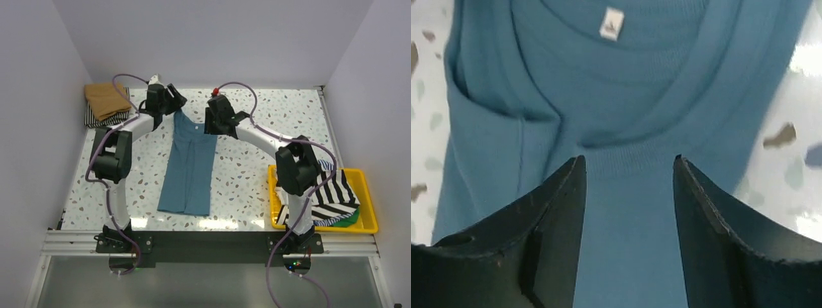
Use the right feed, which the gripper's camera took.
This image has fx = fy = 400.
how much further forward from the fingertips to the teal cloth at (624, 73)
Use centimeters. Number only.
9.2
